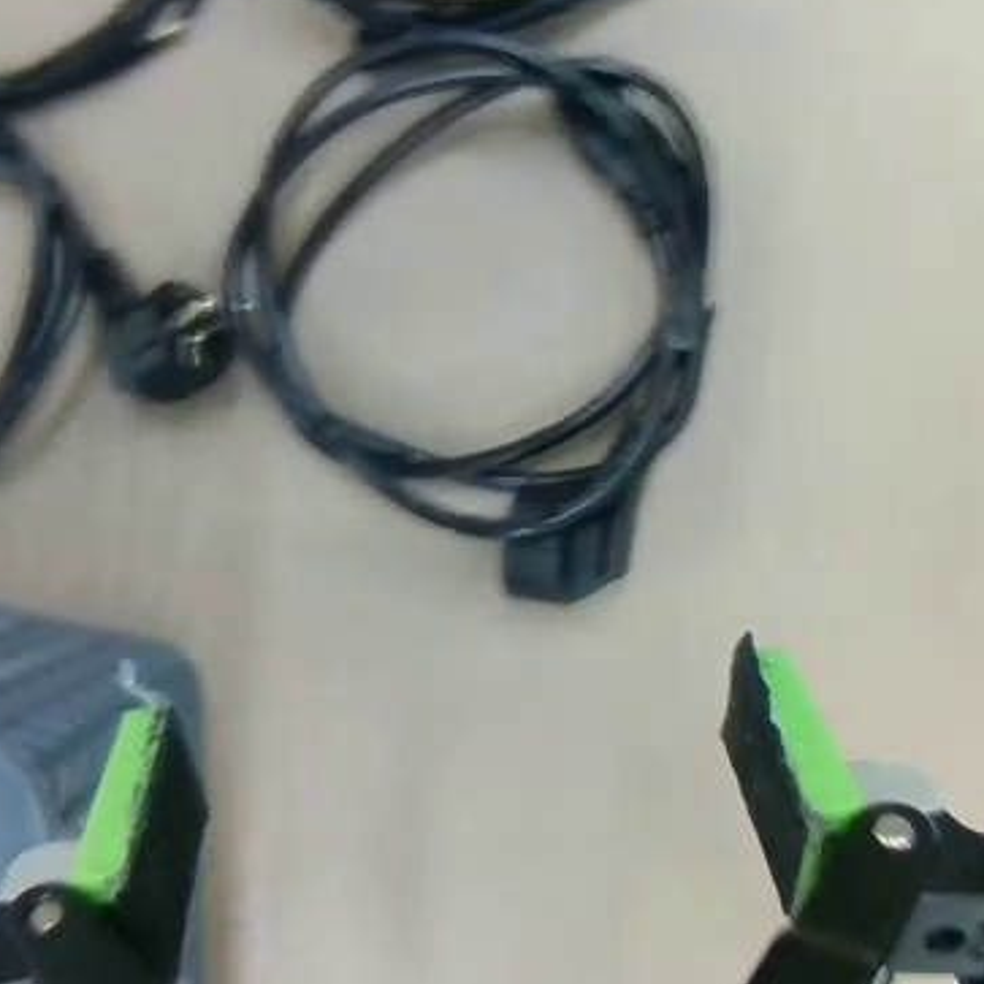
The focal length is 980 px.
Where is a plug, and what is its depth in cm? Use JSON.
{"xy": [172, 345], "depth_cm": 30.3}
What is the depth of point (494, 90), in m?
0.300
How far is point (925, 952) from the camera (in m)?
0.090
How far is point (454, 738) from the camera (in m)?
0.329
